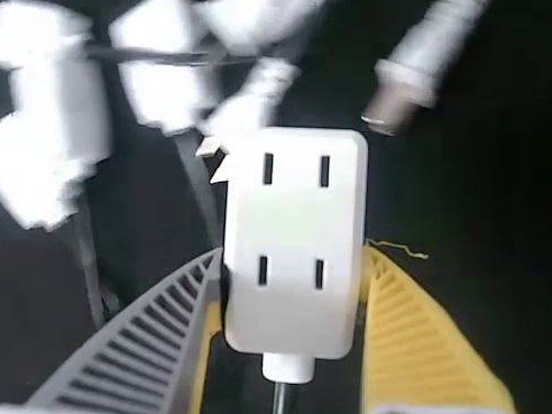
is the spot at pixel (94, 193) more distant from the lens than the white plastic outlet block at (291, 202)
Yep

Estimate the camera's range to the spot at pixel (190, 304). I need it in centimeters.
10.4 cm

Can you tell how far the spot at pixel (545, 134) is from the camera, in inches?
6.4 in

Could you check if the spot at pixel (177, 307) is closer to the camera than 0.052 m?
Nope

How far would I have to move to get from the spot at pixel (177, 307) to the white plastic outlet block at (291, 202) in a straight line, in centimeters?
3.4 cm

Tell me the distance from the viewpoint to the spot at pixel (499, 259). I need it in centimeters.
17.0 cm

